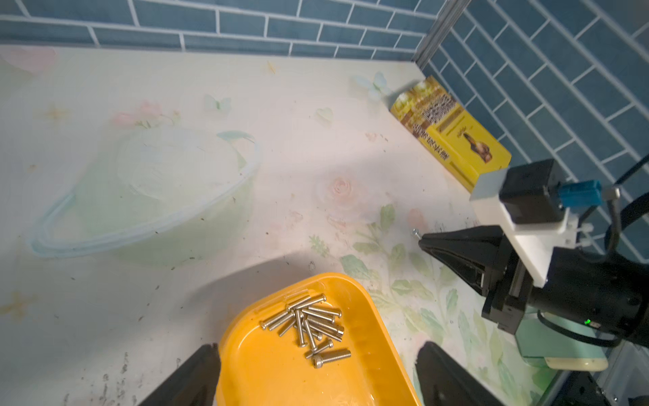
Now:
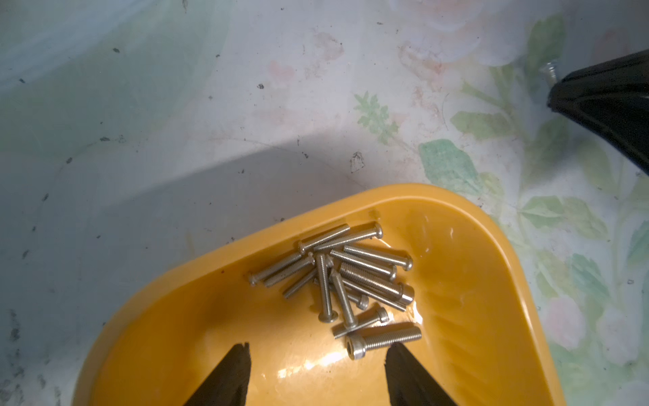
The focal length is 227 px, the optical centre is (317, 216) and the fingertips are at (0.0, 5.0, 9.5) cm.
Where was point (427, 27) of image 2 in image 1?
[337, 208]
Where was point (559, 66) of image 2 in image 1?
[395, 222]
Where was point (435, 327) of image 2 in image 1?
[356, 348]
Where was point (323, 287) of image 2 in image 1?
[299, 328]
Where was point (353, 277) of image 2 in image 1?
[314, 323]
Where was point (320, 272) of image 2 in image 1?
[297, 320]
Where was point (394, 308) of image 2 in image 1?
[336, 339]
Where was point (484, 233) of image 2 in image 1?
[362, 293]
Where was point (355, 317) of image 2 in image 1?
[316, 345]
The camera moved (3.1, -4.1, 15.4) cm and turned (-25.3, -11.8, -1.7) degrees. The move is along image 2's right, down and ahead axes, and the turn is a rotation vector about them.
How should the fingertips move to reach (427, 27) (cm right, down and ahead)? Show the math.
Same point in image 1: (337, 208)
Lens distortion: small, but non-square pixels can throw off triangulation
Depth ≈ 15.2 cm
Right of the camera ≈ 7.4 cm
Down from the camera ≈ -11.9 cm
From the fingertips = (right, down, depth) - fingertips = (7.4, -11.9, 15.2) - (0.0, 5.0, 9.5) = (7.4, -16.9, 5.7) cm
Between the fingers? no
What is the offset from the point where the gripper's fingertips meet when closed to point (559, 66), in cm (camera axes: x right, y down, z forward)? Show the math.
Same point in image 1: (395, 222)
Lens distortion: small
With the camera's turn undone = (395, 222) rotated by (25.3, 11.8, 1.7) degrees = (465, 114)
Shift in x = 465 - 559 = -94 px
Pixels from centre = 465 - 317 = 148 px
Depth = (focal length × move right - pixels from centre × move ahead) / shift = (227 × 3.1 - 148 × 15.4) / (-94) = (703.7 - 2279.2) / (-94) = -1575.5 / (-94) = 16.8 cm
Right of the camera ≈ 17.8 cm
Down from the camera ≈ -10.5 cm
From the fingertips = (right, down, depth) - fingertips = (17.8, -10.5, 16.8) - (0.0, 5.0, 9.5) = (17.8, -15.5, 7.3) cm
Between the fingers? no
